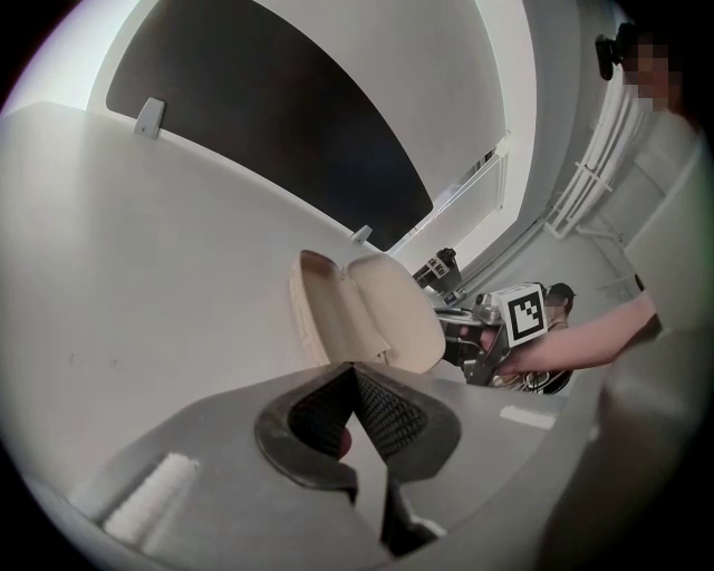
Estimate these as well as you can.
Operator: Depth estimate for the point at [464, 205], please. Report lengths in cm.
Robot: It's about 97.8 cm away.
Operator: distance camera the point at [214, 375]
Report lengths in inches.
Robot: That's 3.1 in.
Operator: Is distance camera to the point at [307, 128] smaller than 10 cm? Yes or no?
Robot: No
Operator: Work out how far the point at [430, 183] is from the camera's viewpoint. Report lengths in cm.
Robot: Close to 68.2 cm.
